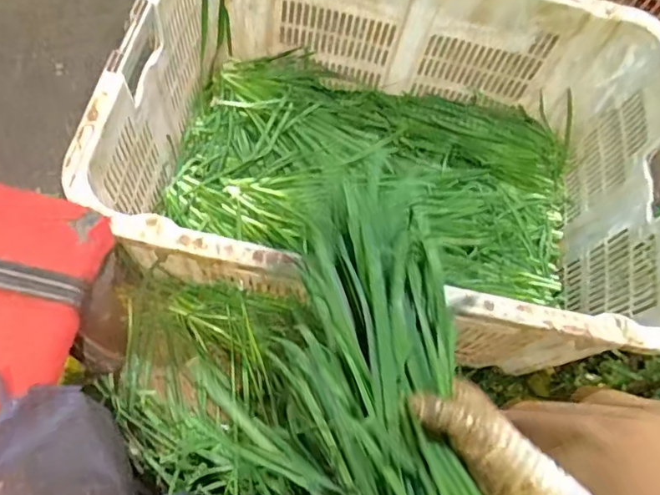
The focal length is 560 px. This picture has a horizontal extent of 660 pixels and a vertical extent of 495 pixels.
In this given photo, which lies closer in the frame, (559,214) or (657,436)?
(657,436)

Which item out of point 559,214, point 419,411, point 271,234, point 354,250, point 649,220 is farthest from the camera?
point 559,214

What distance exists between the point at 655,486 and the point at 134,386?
1.623ft

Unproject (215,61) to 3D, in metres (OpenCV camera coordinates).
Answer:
(-0.183, -0.297, 0.892)

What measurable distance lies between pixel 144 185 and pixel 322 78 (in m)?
0.359

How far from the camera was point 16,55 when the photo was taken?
1.042 meters

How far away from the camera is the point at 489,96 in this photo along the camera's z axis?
0.913 meters

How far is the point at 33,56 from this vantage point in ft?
3.423

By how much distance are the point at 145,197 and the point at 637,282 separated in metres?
0.641

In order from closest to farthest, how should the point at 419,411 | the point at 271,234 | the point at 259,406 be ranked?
the point at 419,411 < the point at 259,406 < the point at 271,234

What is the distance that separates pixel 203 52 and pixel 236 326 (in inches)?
17.91

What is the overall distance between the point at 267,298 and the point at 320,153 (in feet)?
1.031

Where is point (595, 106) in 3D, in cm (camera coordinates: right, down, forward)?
(40.4, -21.6, 86.1)

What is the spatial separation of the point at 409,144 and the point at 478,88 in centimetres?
14.3

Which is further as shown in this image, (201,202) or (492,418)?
(201,202)

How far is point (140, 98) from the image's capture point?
0.683 meters

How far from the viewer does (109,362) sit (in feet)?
1.870

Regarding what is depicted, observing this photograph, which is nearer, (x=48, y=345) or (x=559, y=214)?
(x=48, y=345)

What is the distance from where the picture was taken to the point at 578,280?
2.698ft

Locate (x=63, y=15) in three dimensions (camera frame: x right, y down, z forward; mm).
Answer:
(-517, -452, 1086)

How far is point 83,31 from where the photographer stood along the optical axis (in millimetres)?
1071

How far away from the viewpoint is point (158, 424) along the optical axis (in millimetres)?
594

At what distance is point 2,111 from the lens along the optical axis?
39.29 inches
